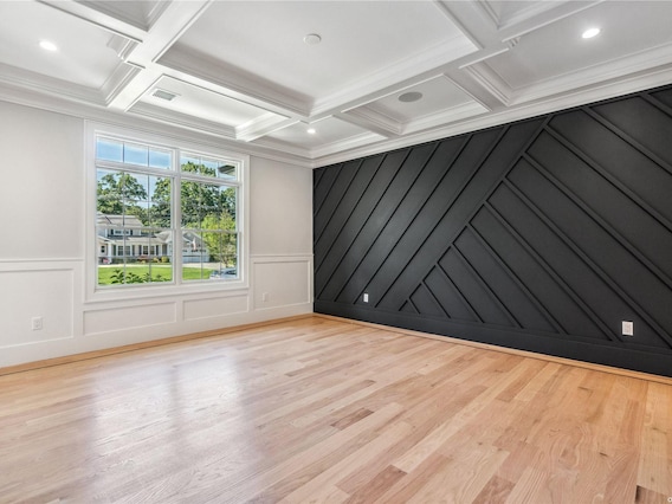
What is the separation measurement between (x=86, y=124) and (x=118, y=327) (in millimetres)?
2209

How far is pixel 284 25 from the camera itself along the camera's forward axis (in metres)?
2.49

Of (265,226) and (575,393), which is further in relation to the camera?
(265,226)

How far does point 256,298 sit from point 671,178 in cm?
475

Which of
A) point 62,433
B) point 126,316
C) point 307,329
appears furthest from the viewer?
point 307,329

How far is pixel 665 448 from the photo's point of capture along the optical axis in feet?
6.24

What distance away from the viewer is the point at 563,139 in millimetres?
3479

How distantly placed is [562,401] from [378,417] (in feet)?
4.53

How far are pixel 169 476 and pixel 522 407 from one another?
7.27 ft

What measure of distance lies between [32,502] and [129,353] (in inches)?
94.2

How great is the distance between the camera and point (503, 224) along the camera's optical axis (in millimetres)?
3852

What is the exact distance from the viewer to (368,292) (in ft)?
16.8

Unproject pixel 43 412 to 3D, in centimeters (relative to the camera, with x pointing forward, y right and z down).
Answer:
(229, -197, 108)

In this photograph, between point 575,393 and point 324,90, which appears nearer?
point 575,393

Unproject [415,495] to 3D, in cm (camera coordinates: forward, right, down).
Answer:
(153, 35, 107)

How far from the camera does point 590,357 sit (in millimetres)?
3282

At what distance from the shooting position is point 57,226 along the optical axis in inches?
136

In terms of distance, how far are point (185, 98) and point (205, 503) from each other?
3635 mm

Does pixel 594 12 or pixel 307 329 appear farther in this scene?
pixel 307 329

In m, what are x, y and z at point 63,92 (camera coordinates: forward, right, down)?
(3.30, -2.64, -1.54)

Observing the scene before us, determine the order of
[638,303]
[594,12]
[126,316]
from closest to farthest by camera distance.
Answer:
[594,12] < [638,303] < [126,316]

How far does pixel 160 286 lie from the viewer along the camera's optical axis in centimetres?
423

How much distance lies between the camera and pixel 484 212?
400 cm
